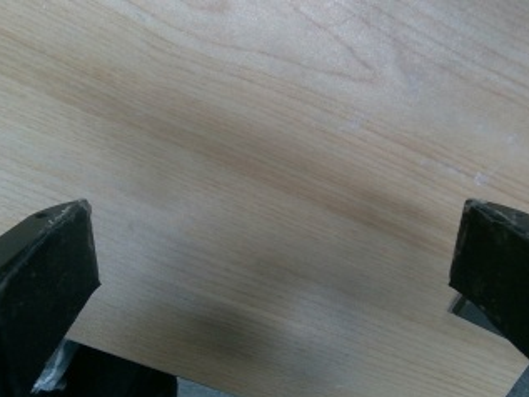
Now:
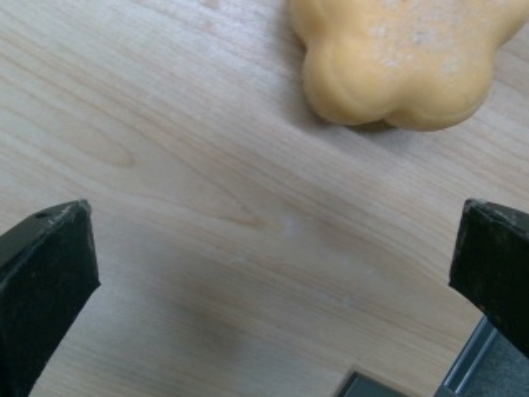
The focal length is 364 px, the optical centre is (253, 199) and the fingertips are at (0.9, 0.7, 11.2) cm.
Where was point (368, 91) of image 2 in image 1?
out of view
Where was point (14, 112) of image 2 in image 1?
out of view
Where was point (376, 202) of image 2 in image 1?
[523, 44]
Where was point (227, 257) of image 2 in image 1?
[337, 124]
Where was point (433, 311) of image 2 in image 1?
out of view
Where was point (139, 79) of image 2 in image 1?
out of view
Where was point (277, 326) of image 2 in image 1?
[395, 210]
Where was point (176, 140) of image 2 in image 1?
out of view
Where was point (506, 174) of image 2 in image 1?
out of view
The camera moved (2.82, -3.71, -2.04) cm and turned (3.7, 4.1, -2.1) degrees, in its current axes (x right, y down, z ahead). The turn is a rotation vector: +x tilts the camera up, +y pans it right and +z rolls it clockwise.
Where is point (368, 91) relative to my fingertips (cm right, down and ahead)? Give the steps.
Same point in image 1: out of view, so can't triangulate
Estimated depth ≈ 9.4 cm
Right of the camera = (x - centre x) × depth / focal length = (368 - 253) × 9.4 / 364 = 3.0 cm
Down from the camera = (y - centre y) × depth / focal length = (91 - 199) × 9.4 / 364 = -2.8 cm
Offset = (right, down, depth) - fingertips = (3.0, -2.8, 9.4) - (0.9, 0.7, 11.2) = (2.1, -3.5, -1.8) cm
Is that point where the fingertips would close? no
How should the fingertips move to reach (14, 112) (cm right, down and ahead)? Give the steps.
Same point in image 1: out of view, so can't triangulate
Estimated depth ≈ 12.1 cm
Right of the camera = (x - centre x) × depth / focal length = (14 - 253) × 12.1 / 364 = -7.9 cm
Down from the camera = (y - centre y) × depth / focal length = (112 - 199) × 12.1 / 364 = -2.9 cm
Offset = (right, down, depth) - fingertips = (-7.9, -2.9, 12.1) - (0.9, 0.7, 11.2) = (-8.8, -3.6, 0.9) cm
Is that point where the fingertips would close? no
